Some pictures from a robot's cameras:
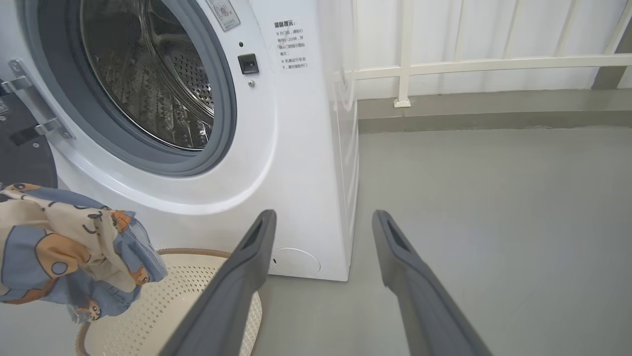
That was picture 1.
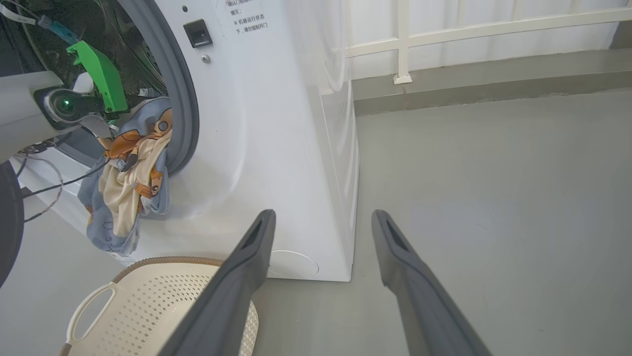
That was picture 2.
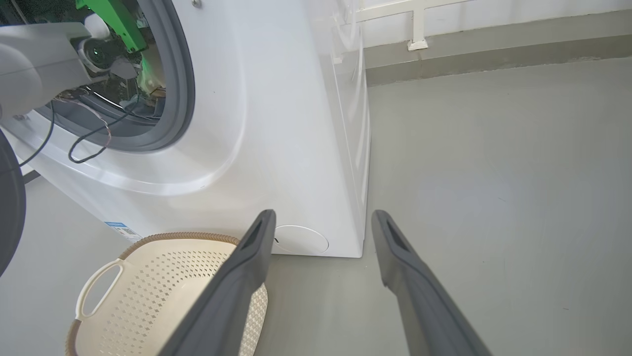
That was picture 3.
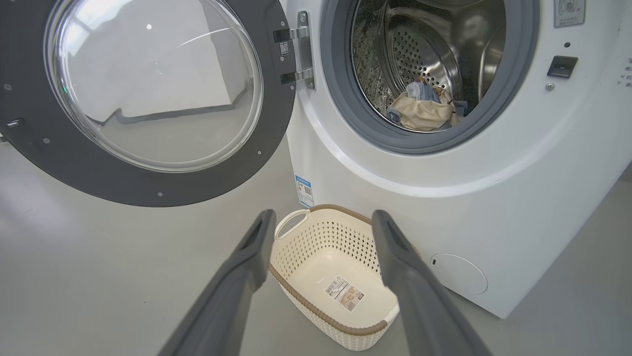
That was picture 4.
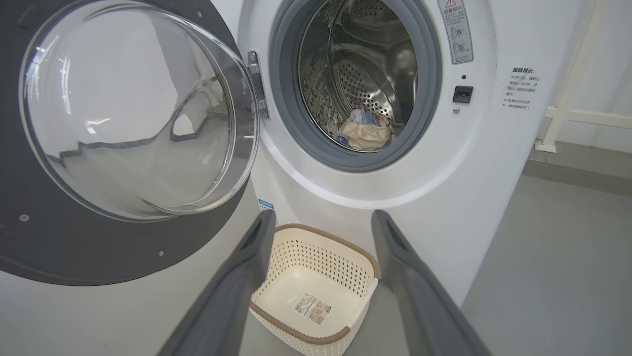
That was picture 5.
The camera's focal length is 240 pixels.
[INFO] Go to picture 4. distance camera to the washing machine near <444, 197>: 391 millimetres
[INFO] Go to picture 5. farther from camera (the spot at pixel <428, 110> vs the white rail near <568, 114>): the white rail near <568, 114>
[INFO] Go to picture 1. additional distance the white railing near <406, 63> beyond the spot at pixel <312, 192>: 624 millimetres
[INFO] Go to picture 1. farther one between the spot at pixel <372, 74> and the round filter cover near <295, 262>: the spot at pixel <372, 74>
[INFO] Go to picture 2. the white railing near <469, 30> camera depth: 849 millimetres
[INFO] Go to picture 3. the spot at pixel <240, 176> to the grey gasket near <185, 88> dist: 117 millimetres
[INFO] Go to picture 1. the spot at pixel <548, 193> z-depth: 624 millimetres
